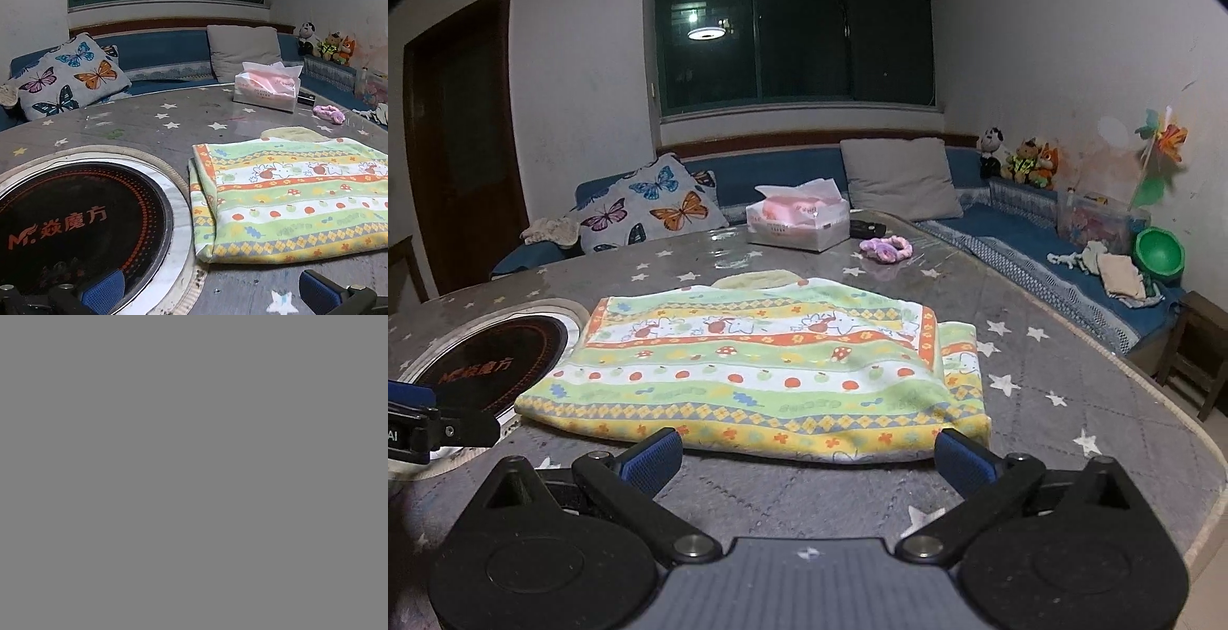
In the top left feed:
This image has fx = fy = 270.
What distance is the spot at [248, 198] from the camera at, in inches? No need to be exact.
10 in
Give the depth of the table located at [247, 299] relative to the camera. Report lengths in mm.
174 mm
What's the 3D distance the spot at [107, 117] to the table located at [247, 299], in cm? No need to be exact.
39 cm
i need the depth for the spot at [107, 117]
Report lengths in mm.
466 mm
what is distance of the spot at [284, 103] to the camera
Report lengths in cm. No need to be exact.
49 cm
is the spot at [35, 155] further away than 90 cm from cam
no
